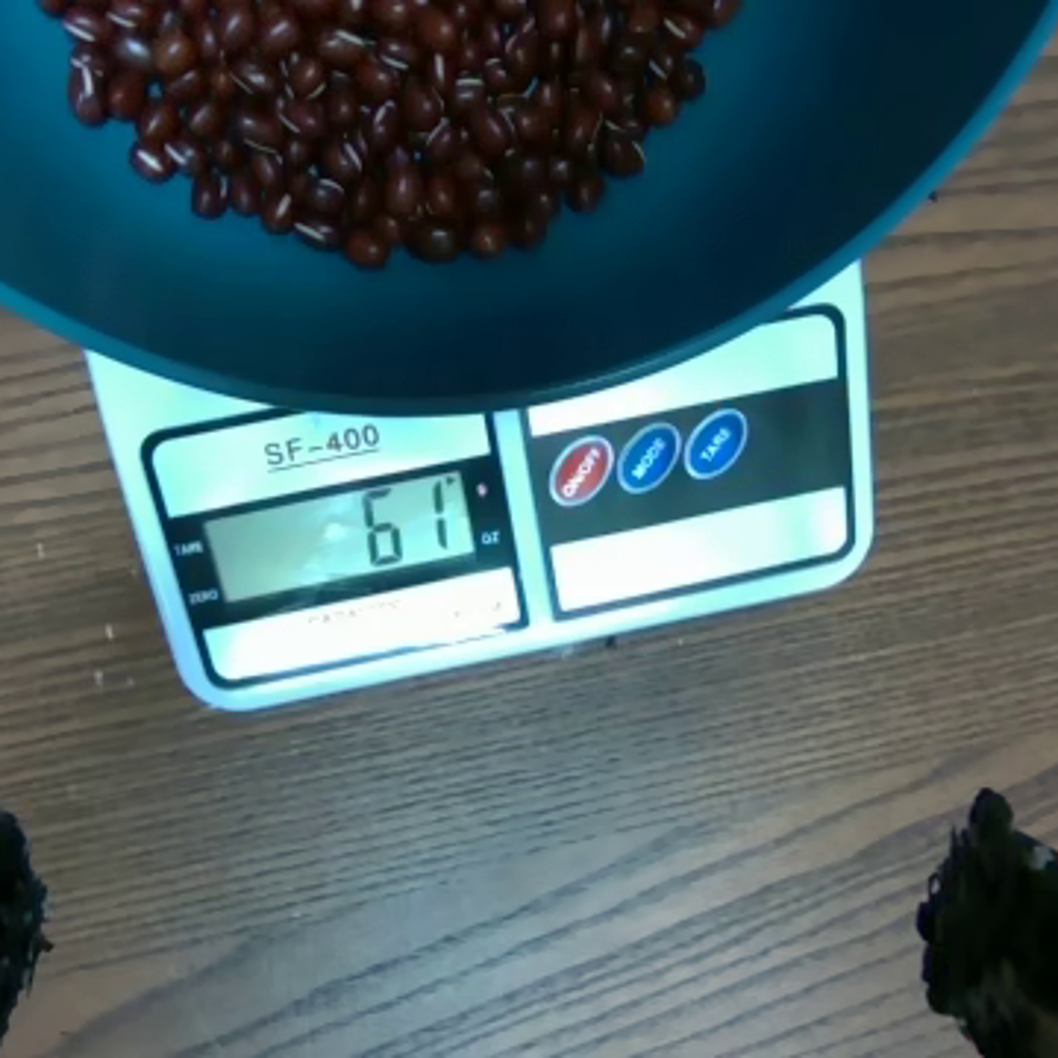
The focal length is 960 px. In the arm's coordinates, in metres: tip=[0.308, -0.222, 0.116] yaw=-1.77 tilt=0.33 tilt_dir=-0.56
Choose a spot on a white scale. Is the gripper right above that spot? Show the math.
White scale: pixel (695, 545)
Going straight down, the gripper lands at: (441, 615)
Gap right in the image: about 0.054 m
Gap up in the image: about 0.015 m
Image right, in the arm's axes = (cos(yaw), sin(yaw)) = (cos(-1.77), sin(-1.77)) = (-0.198, -0.980)
Image up, in the arm's axes = (-sin(yaw), cos(yaw)) = (0.980, -0.198)
Move = gap right * image right + gap up * image up = 0.054 * (-0.198, -0.980) + 0.015 * (0.980, -0.198) = (0.004, -0.056) m
Target = tip + move = (0.308, -0.222) + (0.004, -0.056) = (0.312, -0.278) m
Length of the move = sqrt(0.004^2 + (-0.056)^2) = 0.056 m
Lined up (within 0.02 m)? 0.056 >= 0.02, so no
